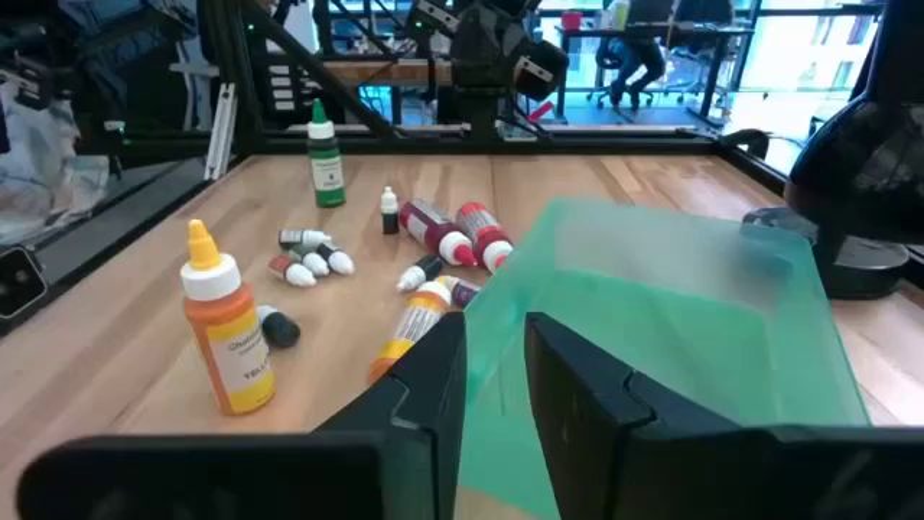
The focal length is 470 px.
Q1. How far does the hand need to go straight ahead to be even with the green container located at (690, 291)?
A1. 25.4 cm

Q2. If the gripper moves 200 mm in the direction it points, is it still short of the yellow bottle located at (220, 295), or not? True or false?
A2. false

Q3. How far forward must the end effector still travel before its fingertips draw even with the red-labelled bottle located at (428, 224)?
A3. 32.7 cm

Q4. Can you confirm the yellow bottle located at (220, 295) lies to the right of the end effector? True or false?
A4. false

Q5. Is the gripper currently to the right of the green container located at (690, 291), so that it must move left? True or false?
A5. false

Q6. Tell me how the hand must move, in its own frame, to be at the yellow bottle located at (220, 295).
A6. left 13.4 cm, down 4.7 cm and forward 12.3 cm

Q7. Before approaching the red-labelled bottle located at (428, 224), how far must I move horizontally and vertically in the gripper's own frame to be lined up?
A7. left 4.1 cm and down 6.9 cm

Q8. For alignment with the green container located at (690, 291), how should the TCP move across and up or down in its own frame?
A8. right 17.8 cm and down 10.4 cm

